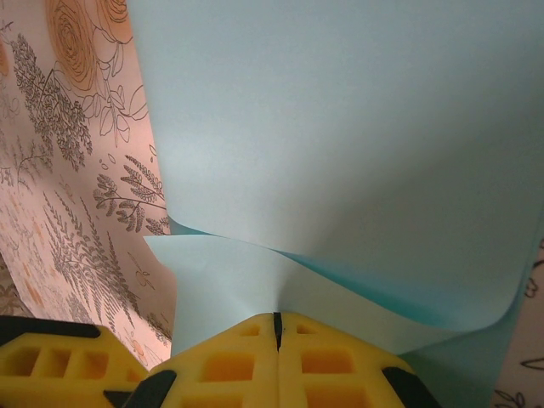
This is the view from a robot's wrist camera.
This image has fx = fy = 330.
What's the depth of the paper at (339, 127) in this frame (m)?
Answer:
0.063 m.
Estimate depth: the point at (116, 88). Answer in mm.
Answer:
114 mm.
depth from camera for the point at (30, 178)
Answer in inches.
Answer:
9.3 in.
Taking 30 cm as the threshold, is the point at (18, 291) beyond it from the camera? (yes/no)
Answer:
Yes.
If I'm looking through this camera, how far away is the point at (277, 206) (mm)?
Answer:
80 mm.
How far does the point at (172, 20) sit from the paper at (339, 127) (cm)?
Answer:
5.4 cm.
